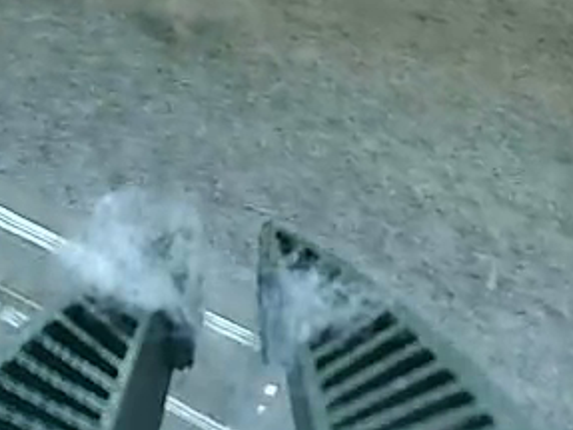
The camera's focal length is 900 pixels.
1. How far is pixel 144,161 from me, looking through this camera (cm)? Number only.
29.9
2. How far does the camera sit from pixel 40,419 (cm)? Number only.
9.9
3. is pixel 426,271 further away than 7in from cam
Yes.
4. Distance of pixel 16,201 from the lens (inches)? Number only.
10.8
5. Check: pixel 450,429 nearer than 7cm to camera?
No.
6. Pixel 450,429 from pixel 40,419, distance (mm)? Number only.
43
